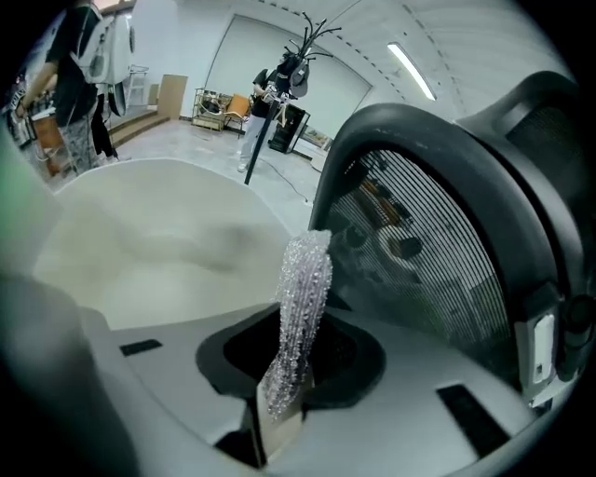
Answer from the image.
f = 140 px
(1) Which is farther away in this picture, pixel <190, 199> or pixel <254, 125>?
Solution: Pixel <254, 125>.
(2) Which is farther away in this picture, pixel <374, 143> or pixel <237, 150>?
Solution: Pixel <237, 150>.
(3) Which is farther away in this picture, pixel <323, 205> or pixel <272, 140>?
Solution: Pixel <272, 140>.
(4) Based on this photo, what's the distance between pixel <254, 125> and pixel <374, 143>? Measure in m.
Solution: 1.939 meters.
(5) Please tell me the depth of pixel <211, 202> as seen from the camera. Measure in m.
Solution: 0.159 meters.
